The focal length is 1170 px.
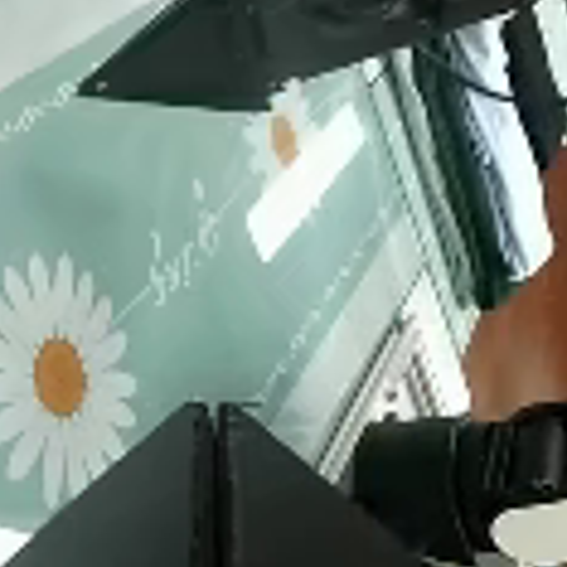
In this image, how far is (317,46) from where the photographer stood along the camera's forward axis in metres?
0.535

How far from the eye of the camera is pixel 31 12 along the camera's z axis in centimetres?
57.8

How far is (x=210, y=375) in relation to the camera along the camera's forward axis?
674mm

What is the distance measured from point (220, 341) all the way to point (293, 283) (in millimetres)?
112

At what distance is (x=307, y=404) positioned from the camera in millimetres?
776

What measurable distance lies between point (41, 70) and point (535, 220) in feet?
2.279

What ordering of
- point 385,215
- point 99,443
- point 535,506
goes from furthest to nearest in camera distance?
point 385,215 > point 535,506 > point 99,443

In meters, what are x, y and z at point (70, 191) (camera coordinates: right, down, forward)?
(-0.108, -0.047, 0.584)

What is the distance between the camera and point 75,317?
0.569 meters

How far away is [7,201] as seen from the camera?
1.764ft

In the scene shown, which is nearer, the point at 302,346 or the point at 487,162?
the point at 302,346

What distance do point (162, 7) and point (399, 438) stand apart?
0.324 meters

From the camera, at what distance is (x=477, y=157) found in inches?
41.93

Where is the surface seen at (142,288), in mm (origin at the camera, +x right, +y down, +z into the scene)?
(-76, 3, 627)

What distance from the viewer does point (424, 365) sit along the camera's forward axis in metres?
0.960

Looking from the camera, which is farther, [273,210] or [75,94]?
[273,210]

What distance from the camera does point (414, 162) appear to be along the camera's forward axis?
3.387 feet

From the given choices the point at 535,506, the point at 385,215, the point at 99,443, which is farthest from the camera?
the point at 385,215

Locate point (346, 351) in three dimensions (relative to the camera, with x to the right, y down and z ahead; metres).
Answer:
(0.045, 0.049, 0.845)

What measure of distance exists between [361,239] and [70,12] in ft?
1.177

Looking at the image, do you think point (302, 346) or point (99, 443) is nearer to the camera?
point (99, 443)

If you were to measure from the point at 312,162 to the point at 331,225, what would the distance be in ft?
0.161

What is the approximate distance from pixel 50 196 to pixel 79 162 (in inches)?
1.35
